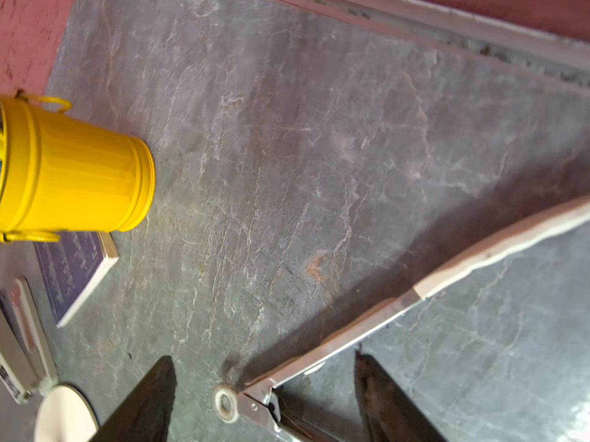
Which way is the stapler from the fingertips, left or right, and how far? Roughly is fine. Estimate: 12 inches to the left.
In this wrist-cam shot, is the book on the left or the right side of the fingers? The answer is left.
